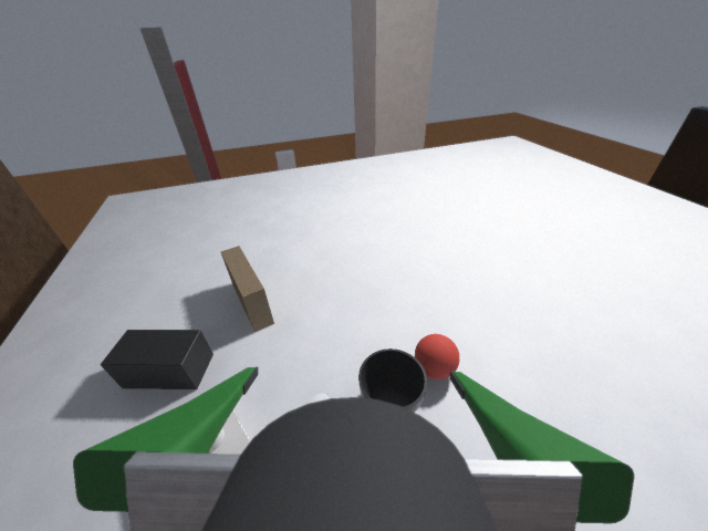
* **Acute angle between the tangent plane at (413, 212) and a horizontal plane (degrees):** 0 deg
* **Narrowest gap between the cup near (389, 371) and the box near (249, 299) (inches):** 7.0 inches
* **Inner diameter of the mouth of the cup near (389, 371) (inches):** 2.8 inches
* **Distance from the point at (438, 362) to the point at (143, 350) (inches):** 14.5 inches
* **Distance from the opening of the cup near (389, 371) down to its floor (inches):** 2.0 inches
